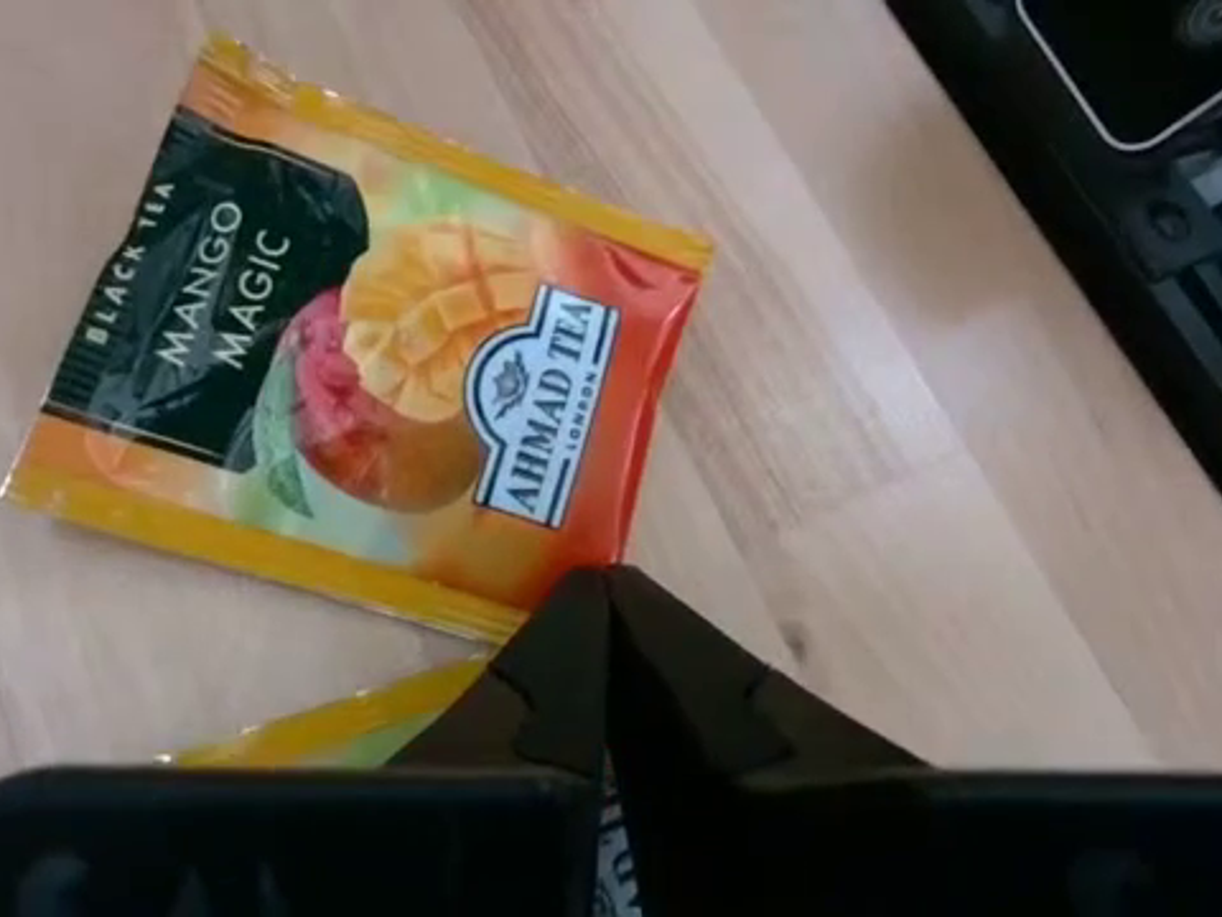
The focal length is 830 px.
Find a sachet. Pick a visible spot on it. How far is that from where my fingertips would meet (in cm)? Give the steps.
Where the fingertips would meet: pixel (603, 610), depth ≈ 11.0 cm
Sachet: pixel (372, 378), depth ≈ 11.0 cm
Ahead = object depth - fingertip depth = 11.0 - 11.0 = 0.0 cm
Right of the fingertips ≈ -3.1 cm
Down from the fingertips ≈ -3.1 cm
Distance = √(ahead² + right² + down²) = √(0.0² + (-3.1)² + (-3.1)²) = 4.4 cm
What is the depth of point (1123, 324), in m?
0.154
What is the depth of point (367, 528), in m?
0.105
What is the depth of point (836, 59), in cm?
16.0
